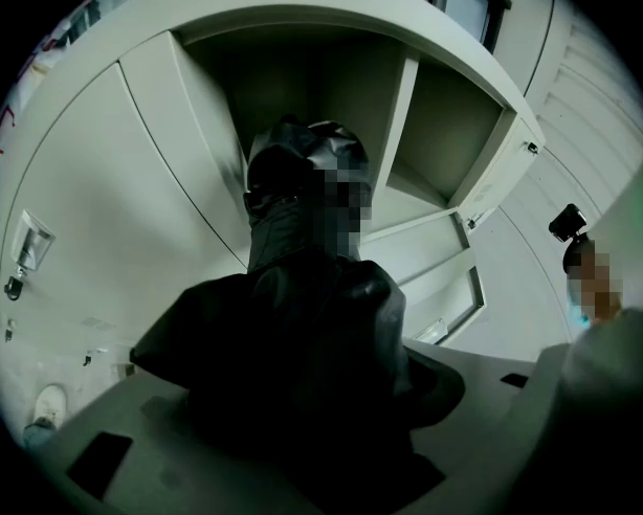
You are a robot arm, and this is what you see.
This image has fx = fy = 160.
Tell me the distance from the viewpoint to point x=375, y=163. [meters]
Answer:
The camera is 0.209 meters from point x=375, y=163.
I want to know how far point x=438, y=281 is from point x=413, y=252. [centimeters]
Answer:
Roughly 7.4 centimeters in a straight line.
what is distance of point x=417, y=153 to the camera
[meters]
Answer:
Somewhere near 0.329 meters.
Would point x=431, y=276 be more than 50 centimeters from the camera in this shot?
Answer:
no
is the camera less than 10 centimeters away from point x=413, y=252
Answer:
no
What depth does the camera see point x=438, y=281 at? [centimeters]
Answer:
About 25.4 centimeters.
